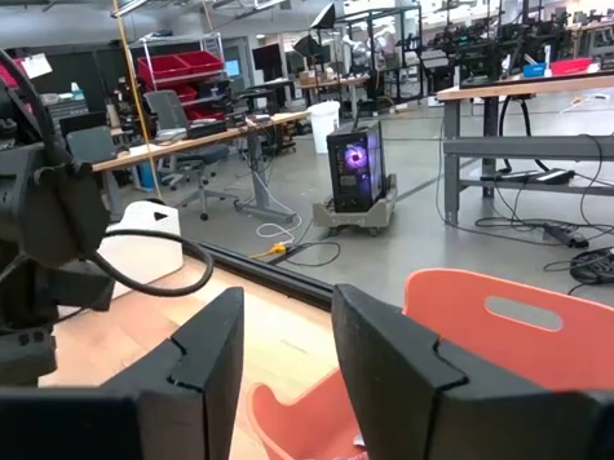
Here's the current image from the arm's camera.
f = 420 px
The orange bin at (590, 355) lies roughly 9.8 inches from the fingertips.
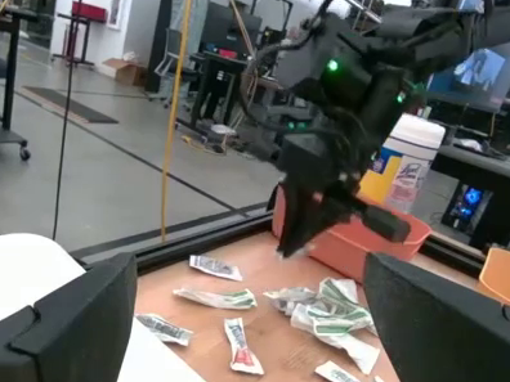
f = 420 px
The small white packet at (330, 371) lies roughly 11.3 inches from the fingertips.
